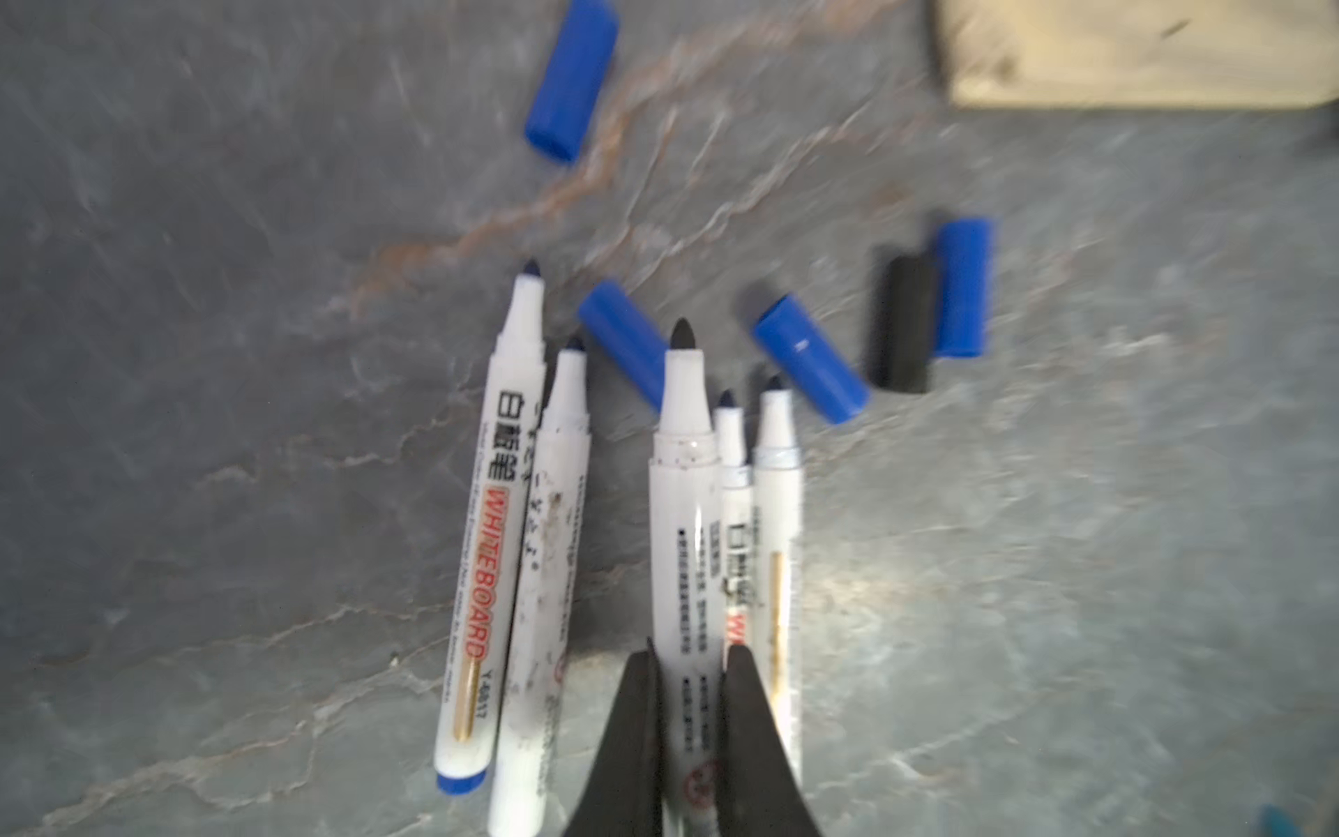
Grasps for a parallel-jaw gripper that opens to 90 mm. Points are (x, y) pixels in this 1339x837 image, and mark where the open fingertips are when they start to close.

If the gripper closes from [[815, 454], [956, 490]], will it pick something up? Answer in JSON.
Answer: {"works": false, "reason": "misses"}

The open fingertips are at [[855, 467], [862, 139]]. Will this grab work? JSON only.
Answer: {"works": false, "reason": "slips"}

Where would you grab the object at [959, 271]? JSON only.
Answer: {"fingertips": [[845, 298], [1001, 321]]}

